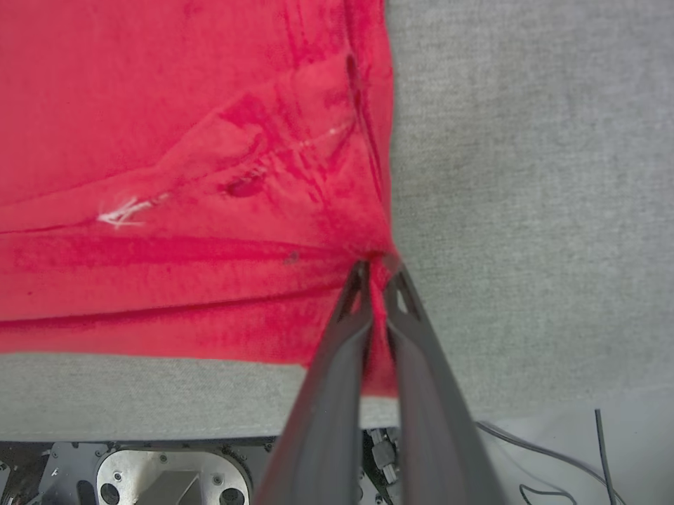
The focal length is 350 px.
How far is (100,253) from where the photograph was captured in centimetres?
12.9

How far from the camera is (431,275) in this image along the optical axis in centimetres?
12.0

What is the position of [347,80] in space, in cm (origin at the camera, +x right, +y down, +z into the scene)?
(0.3, -5.4, 10.7)

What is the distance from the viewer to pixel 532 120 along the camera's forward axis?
0.106 metres

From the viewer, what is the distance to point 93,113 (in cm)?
12.1

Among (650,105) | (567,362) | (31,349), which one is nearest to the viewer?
(650,105)

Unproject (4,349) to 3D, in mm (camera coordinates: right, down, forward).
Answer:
(-134, 39, 146)

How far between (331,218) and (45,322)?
120mm

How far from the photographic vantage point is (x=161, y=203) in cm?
12.1

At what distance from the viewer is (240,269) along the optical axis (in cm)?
12.3

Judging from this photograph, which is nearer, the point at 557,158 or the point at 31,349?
the point at 557,158

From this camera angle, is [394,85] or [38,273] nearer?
[394,85]

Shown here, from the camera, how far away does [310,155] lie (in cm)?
11.2

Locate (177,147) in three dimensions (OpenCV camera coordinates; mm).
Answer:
(-52, -35, 118)

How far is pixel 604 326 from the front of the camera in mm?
118

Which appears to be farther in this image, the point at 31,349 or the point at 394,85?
the point at 31,349

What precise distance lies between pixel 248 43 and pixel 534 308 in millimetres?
132

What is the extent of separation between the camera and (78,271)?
0.433 ft

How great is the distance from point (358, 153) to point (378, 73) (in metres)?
0.026

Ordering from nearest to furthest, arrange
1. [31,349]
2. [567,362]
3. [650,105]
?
[650,105]
[567,362]
[31,349]

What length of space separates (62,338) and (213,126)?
10.2cm

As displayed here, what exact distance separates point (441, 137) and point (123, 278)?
0.122 metres
